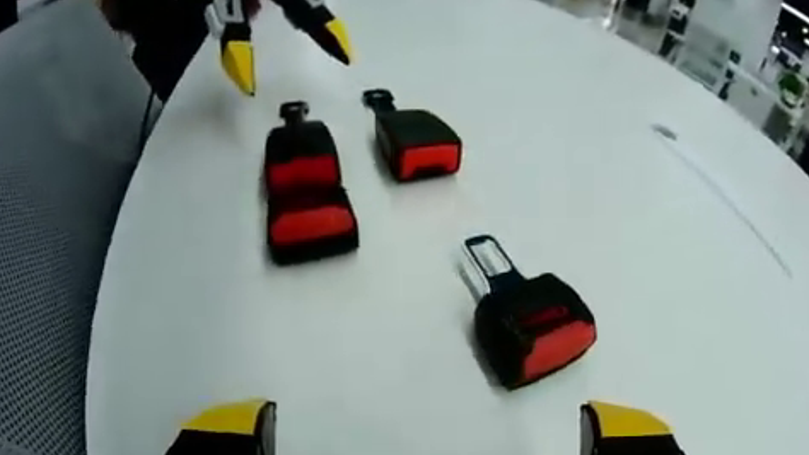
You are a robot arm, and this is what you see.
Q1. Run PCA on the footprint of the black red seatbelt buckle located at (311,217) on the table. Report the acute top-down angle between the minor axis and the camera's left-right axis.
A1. 21 deg

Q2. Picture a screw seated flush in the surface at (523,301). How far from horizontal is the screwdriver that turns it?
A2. 75 deg

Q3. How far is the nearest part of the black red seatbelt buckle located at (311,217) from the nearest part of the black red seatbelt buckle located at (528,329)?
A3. 0.066 m

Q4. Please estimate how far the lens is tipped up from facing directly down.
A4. 45 deg

